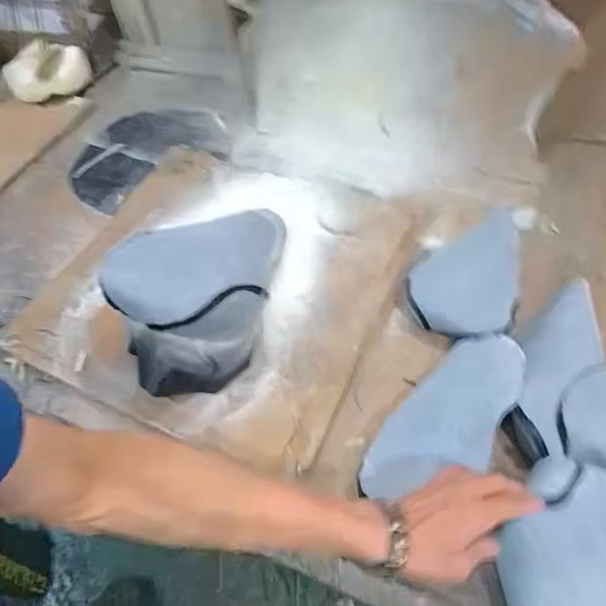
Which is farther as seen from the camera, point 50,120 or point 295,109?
point 50,120

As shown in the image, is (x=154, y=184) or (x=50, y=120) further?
(x=50, y=120)

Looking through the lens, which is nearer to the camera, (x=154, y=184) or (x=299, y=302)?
(x=299, y=302)

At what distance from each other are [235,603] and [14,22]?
7.743ft

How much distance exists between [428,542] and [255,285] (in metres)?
0.366

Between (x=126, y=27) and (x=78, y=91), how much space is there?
213mm

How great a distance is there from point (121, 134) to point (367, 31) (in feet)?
1.954

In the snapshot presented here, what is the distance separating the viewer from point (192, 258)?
2.159ft

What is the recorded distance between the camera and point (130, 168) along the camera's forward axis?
1090 mm

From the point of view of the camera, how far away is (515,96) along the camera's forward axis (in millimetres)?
922

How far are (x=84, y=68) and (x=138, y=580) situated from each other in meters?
1.351

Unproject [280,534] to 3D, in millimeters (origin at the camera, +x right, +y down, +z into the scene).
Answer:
(-18, 189, 397)

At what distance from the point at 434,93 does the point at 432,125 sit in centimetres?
6.1

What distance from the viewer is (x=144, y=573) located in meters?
1.279

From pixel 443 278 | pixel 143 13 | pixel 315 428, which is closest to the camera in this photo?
pixel 315 428

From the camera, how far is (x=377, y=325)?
745 mm

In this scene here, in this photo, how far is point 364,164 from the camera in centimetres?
107.2

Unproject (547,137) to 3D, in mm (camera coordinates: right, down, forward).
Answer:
(550, -371, 1095)

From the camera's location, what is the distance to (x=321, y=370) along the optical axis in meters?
0.697

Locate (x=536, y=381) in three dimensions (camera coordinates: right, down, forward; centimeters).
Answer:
(31.1, 10.5, 64.9)

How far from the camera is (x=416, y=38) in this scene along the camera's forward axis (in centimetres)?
94.0

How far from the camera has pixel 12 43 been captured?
82.54 inches

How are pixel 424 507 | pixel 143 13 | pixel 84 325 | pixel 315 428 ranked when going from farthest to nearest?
pixel 143 13 → pixel 84 325 → pixel 315 428 → pixel 424 507
